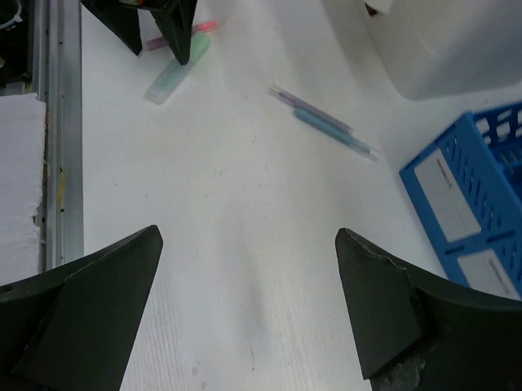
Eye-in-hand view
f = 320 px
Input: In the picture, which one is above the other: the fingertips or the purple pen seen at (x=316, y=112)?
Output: the purple pen seen at (x=316, y=112)
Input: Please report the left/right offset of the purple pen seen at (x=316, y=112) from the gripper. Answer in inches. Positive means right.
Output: +2.9
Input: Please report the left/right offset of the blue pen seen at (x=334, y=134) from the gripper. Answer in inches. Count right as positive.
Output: +3.7
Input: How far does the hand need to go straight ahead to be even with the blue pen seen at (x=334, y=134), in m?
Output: 0.230
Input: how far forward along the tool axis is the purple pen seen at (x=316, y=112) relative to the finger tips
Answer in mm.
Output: 259
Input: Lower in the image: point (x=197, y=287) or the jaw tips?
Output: point (x=197, y=287)
